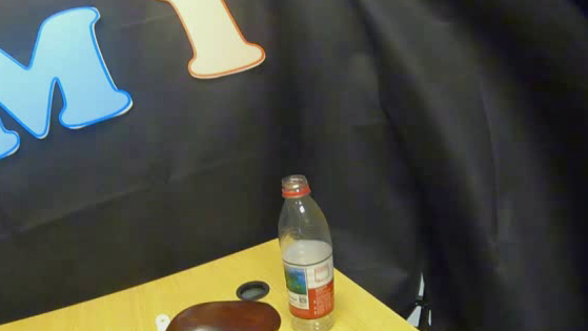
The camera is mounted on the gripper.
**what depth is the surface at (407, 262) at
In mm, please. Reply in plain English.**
The estimated depth of the surface at (407, 262) from the camera is 730 millimetres.

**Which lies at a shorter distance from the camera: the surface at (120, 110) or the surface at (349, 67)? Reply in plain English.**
Of the surface at (120, 110) and the surface at (349, 67), nearest the camera position is the surface at (120, 110).

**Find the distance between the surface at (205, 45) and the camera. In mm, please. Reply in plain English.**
The z-distance from the camera to the surface at (205, 45) is 646 millimetres.

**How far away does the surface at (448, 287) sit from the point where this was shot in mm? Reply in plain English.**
The depth of the surface at (448, 287) is 657 millimetres.

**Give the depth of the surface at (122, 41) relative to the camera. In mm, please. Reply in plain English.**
The surface at (122, 41) has a depth from the camera of 572 millimetres.

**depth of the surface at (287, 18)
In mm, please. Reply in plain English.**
The surface at (287, 18) is at a depth of 708 millimetres.

